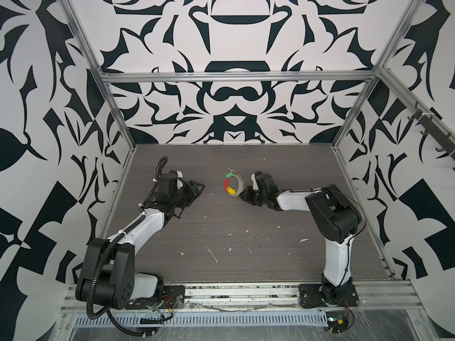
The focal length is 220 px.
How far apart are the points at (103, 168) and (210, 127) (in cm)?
56.2
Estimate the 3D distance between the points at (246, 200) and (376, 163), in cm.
59.8
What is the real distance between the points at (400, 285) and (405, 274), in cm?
4.7
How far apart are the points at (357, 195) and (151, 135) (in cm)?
114.0
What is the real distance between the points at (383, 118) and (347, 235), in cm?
63.4
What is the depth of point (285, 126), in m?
1.191
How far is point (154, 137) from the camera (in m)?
1.243
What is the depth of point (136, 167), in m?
1.181
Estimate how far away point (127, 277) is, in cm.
44.5
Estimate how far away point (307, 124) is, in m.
1.190
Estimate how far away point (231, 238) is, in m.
0.892
